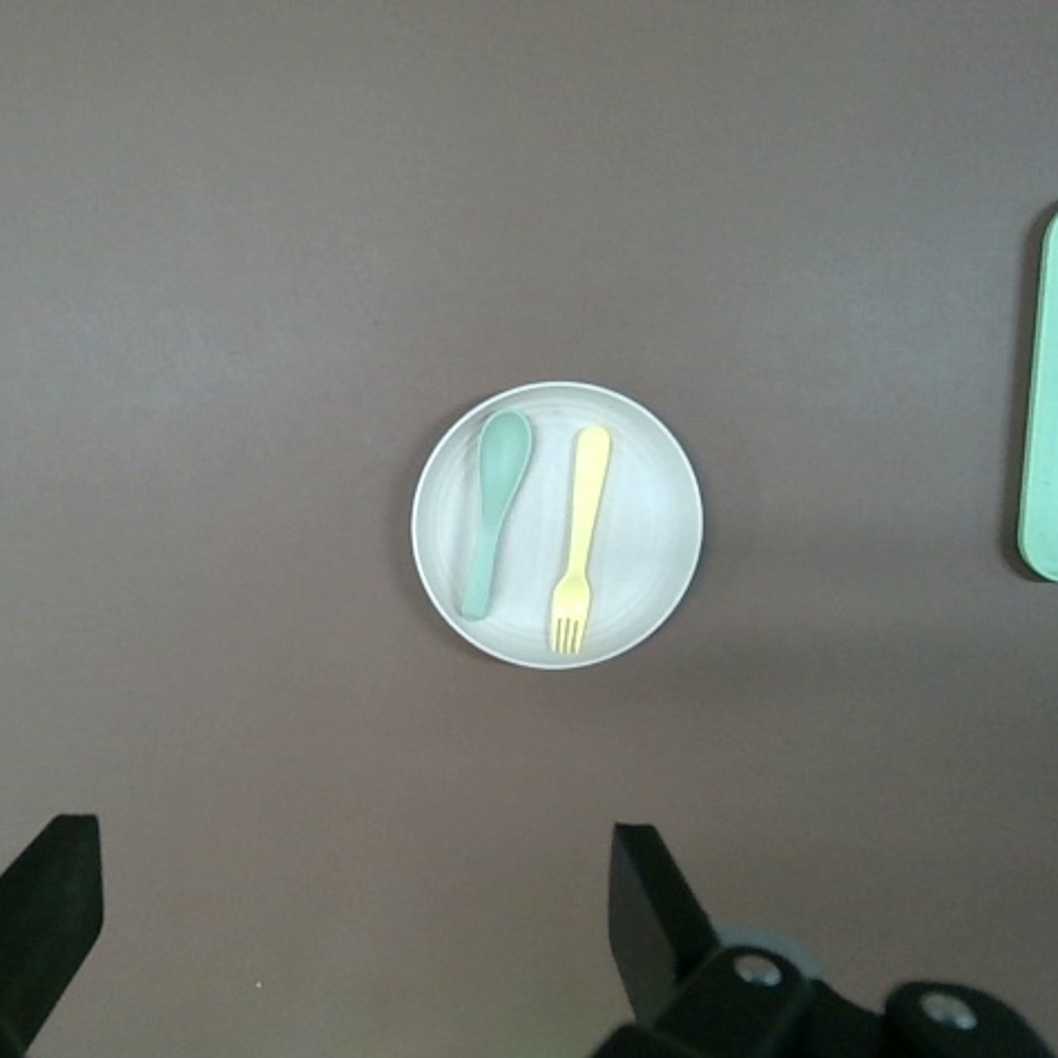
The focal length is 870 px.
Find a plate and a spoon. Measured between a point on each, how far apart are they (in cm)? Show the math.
Plate: at (650, 514), depth ≈ 61.2 cm
Spoon: at (505, 445), depth ≈ 60.1 cm
Difference across the image ≈ 11.4 cm
Depth difference = 61.2 - 60.1 = 1.1 cm
Distance = √(difference across the image² + depth difference²) = √(11.4² + 1.1²) = 11.5 cm
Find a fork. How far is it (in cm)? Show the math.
Position in the image: (594, 445)
Edges: (564, 651), (594, 426)
Size in the image = √((594 - 564)² + (651 - 426)²) = 227 px
Physical size ≈ 16.1 cm
Depth = focal length × physical size / size in the image = 870 × 16.1 / 227 = 61.7 cm
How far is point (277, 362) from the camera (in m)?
0.61
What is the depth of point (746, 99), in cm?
58.0
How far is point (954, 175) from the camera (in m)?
0.58
